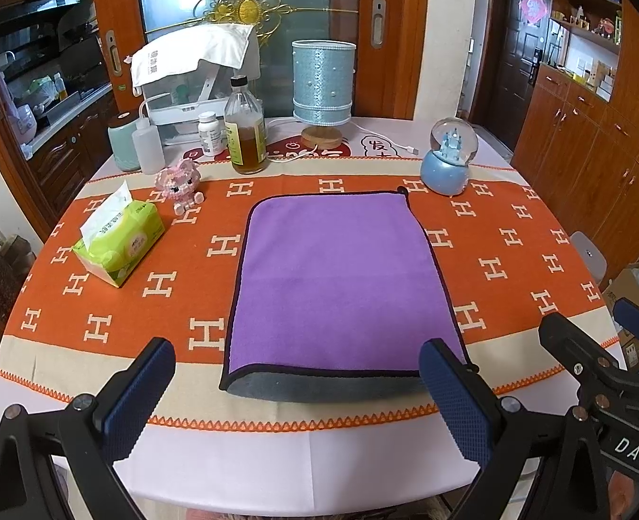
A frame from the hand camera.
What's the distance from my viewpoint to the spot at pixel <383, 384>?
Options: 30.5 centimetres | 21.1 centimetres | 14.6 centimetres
30.5 centimetres

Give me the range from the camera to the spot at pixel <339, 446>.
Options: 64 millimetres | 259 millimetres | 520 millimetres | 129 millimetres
259 millimetres

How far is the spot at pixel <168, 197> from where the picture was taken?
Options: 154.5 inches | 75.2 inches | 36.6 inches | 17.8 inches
17.8 inches

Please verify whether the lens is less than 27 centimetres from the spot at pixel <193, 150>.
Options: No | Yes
No

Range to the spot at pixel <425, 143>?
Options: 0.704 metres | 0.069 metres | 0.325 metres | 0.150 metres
0.704 metres

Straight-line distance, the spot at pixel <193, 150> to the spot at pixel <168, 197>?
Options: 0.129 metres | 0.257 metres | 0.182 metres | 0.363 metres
0.257 metres

